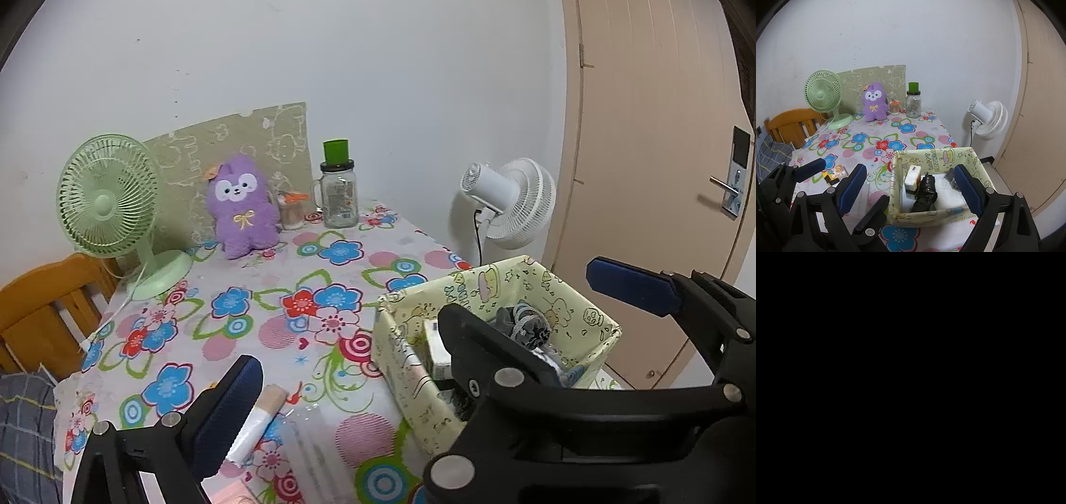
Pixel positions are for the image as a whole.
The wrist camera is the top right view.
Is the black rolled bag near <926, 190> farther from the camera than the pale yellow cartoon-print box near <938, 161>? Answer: No.
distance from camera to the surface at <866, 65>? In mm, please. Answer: Approx. 581 mm.
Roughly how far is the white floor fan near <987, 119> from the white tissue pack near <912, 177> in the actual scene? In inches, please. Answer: Approx. 26.2 in.
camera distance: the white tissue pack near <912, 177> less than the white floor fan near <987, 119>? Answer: Yes.
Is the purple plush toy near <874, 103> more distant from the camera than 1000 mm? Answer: No.
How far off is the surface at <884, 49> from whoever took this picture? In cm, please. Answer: Approx. 54.7 cm.
